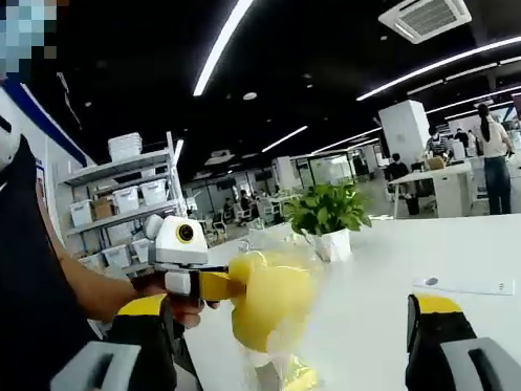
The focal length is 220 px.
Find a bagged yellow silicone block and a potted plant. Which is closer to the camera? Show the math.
Bagged yellow silicone block: pixel (282, 279), depth ~ 13.3 cm
Potted plant: pixel (328, 211), depth ~ 83.6 cm
Comparison: 13.3 < 83.6
Answer: bagged yellow silicone block
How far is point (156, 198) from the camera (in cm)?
205.8
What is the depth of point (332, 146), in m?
5.652
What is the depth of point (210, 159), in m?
5.243
